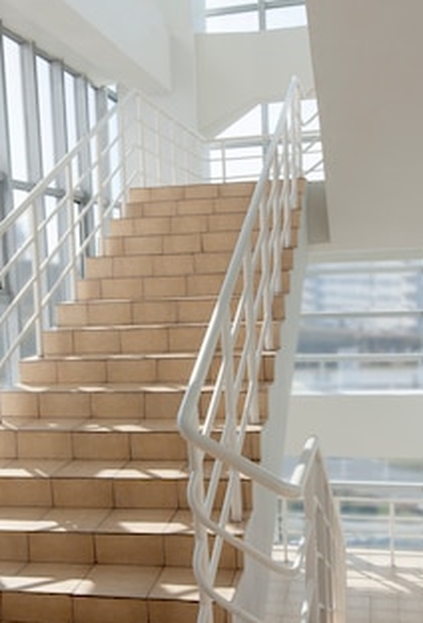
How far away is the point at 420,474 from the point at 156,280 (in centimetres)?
859

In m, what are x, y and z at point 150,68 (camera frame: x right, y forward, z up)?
(-0.69, 9.36, 2.70)

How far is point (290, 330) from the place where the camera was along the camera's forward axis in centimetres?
509

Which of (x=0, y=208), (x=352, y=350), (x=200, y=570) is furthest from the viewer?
(x=352, y=350)

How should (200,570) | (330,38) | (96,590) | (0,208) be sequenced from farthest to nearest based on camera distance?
(0,208)
(330,38)
(96,590)
(200,570)

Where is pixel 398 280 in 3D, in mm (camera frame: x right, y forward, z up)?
(2791, 12562, 448)

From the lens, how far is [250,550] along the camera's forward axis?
2.33 m

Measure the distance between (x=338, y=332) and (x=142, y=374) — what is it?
327 inches

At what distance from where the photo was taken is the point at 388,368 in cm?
1234

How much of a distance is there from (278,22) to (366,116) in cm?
725

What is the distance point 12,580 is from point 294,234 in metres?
3.35

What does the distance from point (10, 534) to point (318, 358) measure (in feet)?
31.1

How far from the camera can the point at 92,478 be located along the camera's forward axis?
144 inches

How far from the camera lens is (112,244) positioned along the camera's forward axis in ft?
19.9

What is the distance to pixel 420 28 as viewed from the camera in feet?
13.0

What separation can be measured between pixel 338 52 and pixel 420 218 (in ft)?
7.40

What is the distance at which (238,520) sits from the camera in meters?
3.25

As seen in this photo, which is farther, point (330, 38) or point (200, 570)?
point (330, 38)

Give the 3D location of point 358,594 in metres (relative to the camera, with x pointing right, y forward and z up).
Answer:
(1.72, 9.58, -3.32)

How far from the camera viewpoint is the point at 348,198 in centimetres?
586

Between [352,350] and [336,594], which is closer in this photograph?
[336,594]

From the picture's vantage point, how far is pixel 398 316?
12.5 m

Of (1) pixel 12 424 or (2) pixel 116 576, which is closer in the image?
(2) pixel 116 576
